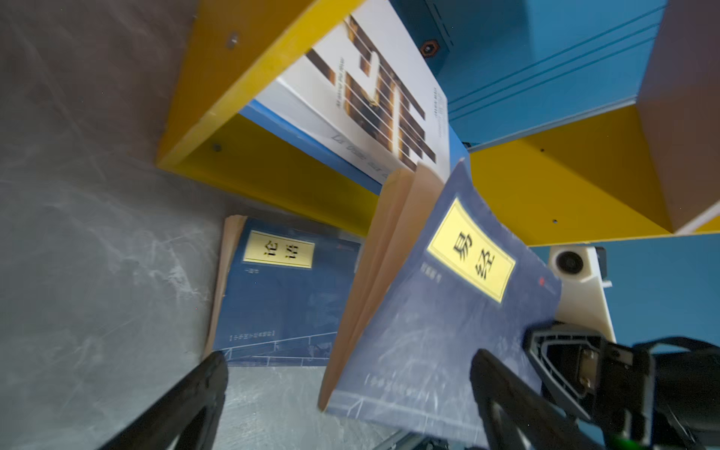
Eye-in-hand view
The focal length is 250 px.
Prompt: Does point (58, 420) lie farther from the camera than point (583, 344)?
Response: no

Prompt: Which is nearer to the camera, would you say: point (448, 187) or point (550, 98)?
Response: point (448, 187)

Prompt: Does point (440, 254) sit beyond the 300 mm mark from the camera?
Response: no

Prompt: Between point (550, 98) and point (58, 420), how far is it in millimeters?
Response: 994

